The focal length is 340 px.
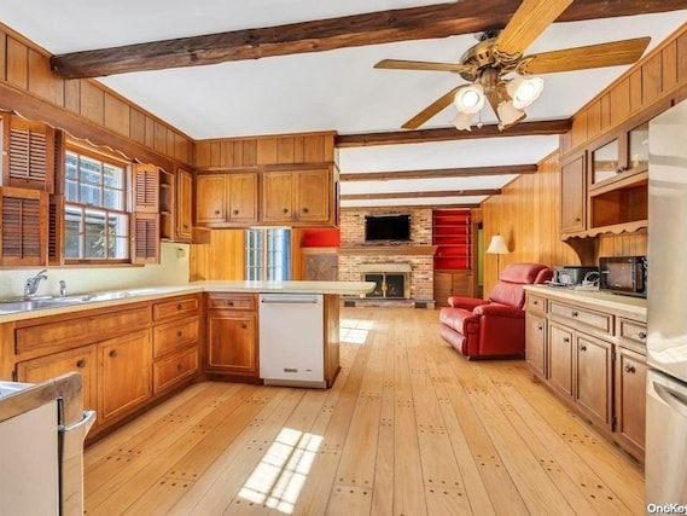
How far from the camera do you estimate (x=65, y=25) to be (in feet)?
6.29

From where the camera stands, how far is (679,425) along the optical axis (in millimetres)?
1125

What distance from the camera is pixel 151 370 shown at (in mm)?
2613

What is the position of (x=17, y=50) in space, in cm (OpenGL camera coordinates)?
(-193, 123, -202)

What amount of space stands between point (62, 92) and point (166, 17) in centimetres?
104

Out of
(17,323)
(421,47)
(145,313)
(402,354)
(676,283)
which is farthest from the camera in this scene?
(402,354)

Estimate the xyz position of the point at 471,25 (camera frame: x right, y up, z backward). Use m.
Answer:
(0.66, 1.19, -1.77)

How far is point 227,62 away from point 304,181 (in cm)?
152

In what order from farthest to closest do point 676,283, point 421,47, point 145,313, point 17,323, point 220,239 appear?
point 220,239
point 145,313
point 421,47
point 17,323
point 676,283

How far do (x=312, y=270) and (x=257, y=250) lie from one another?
1.93 m

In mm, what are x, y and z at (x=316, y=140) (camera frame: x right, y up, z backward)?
(-277, 1206, -3540)

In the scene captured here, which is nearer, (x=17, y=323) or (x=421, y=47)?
(x=17, y=323)

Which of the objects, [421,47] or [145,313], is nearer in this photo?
[421,47]

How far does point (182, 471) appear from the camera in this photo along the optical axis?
6.11ft

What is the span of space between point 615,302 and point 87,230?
12.5 ft

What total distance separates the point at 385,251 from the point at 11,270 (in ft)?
22.2

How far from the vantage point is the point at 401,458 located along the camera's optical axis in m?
1.99

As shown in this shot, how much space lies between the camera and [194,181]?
3808 millimetres

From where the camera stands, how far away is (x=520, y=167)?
4805 millimetres

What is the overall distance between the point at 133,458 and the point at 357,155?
11.9 ft

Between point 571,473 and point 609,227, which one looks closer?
point 571,473

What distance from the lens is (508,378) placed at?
11.0 feet

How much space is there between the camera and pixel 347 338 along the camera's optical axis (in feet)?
16.2
